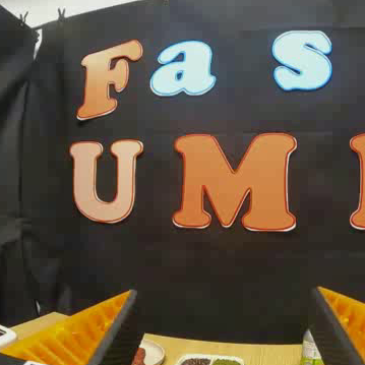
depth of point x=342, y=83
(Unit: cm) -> 96.4 centimetres
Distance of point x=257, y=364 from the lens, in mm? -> 708 millimetres
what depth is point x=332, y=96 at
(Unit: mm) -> 965 millimetres
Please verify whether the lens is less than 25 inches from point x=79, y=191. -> No
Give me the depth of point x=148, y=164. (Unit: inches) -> 44.7 inches
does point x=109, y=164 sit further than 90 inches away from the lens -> No
